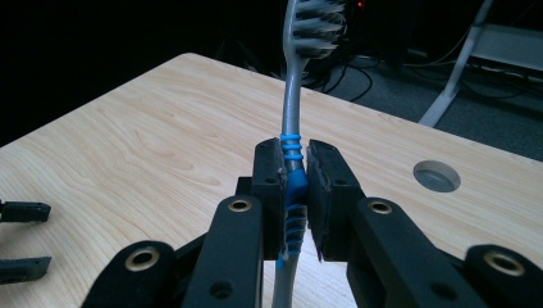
What is the distance between the spot at (27, 145) and the spot at (479, 188), measured point to point (cm)? Return JSON. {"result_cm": 61.9}
How much distance lies between the spot at (65, 155) and the spot at (124, 53), point to point (cm)? Return JSON. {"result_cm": 75.5}
what is distance of the spot at (124, 53) to the camera
I need it in cm. Return JSON. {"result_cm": 101.4}
From where this photo was taken, how far away is the spot at (479, 188) (cm)? Return JSON. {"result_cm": 30.6}
Compare the spot at (249, 54) with the spot at (27, 145): which one is closer to the camera? Return JSON. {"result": "spot at (27, 145)"}
For this image, determine the depth of the spot at (469, 221). I need it in cm. Return JSON. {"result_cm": 27.9}
